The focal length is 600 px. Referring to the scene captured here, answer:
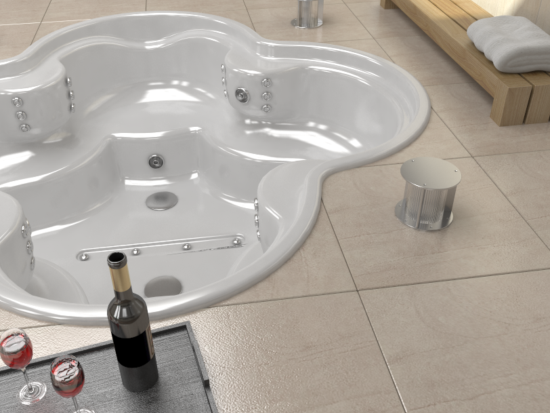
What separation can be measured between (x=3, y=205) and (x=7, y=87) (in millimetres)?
847

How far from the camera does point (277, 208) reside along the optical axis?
1.71 m

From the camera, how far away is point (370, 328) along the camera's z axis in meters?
1.28

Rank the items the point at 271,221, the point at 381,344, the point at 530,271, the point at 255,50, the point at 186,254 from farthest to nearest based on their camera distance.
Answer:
the point at 255,50
the point at 186,254
the point at 271,221
the point at 530,271
the point at 381,344

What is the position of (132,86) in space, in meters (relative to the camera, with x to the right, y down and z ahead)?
(-0.72, -0.60, 2.99)

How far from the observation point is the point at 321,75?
2527 millimetres

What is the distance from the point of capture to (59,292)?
1921 millimetres

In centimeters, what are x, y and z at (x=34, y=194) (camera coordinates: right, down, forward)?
(-101, -5, 248)

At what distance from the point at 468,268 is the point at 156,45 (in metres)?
2.04

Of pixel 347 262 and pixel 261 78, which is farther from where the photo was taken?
pixel 261 78

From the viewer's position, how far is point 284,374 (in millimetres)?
1184

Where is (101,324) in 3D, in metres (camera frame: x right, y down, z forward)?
(-0.37, 0.25, 1.28)

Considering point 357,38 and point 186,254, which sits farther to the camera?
point 357,38

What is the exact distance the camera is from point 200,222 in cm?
261

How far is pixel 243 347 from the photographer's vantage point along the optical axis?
1.24 m

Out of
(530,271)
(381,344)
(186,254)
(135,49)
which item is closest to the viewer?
(381,344)

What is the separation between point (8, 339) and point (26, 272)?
27.7 inches

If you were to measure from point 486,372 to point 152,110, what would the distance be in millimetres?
2172

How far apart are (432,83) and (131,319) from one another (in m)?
1.63

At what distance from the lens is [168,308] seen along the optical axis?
4.27 feet

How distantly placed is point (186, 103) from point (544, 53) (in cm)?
167

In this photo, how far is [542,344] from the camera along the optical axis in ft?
4.10
